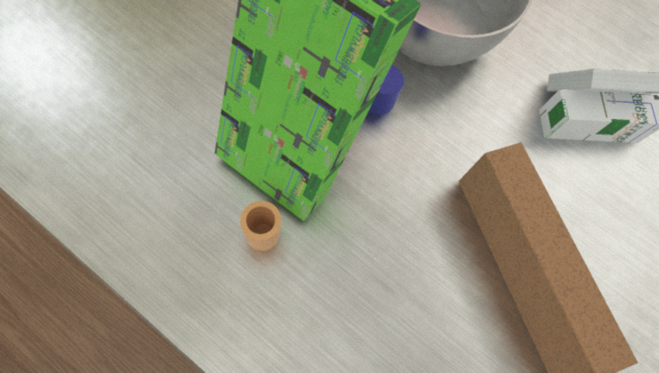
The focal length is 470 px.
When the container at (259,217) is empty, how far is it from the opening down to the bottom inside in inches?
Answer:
approximately 1.6 inches
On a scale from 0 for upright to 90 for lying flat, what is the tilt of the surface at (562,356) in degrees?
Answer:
approximately 0 deg
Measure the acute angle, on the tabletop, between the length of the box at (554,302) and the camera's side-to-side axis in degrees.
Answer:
approximately 71 deg
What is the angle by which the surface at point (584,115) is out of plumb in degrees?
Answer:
approximately 90 deg
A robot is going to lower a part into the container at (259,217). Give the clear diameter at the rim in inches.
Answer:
approximately 0.9 inches
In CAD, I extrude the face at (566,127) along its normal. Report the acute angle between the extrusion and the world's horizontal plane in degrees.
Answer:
approximately 0 deg
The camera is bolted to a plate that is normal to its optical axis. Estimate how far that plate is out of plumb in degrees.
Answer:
approximately 68 deg
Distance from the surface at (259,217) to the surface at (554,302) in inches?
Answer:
approximately 9.1 inches
